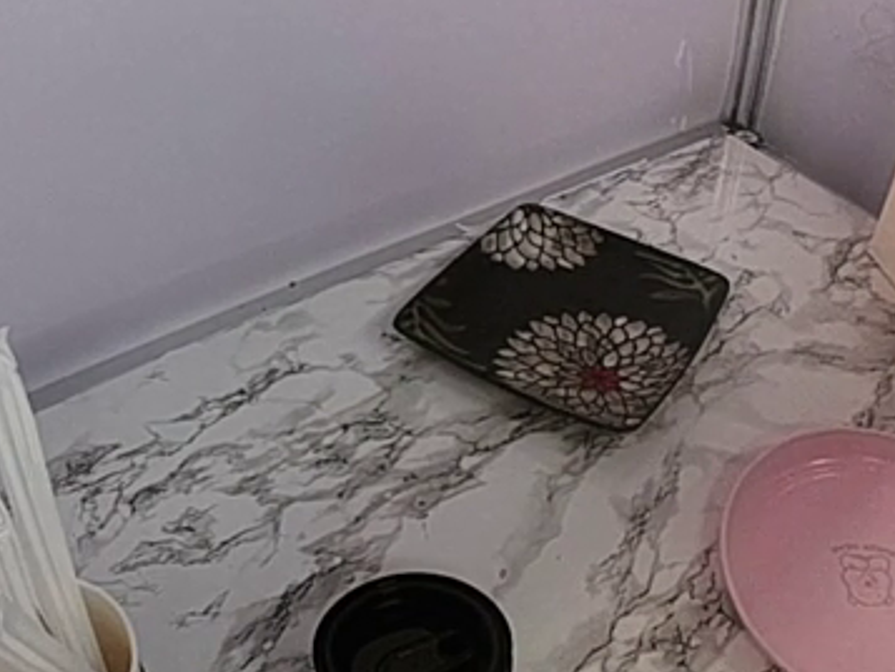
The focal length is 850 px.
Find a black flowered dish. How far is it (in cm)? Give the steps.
Location: (560, 309)
Opposite edges: (449, 263), (687, 362)
Size in the image = sqrt((687 - 449)^2 + (362 - 263)^2) = 258 px
Actual size ≈ 19.3 cm
Distance from the camera = focal length * actual size / size in the image = 850 * 19.3 / 258 = 63.6 cm
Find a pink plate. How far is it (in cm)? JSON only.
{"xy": [866, 557], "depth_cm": 44.1}
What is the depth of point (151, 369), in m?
0.59
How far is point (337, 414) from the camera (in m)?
0.56
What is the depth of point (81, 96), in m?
0.51
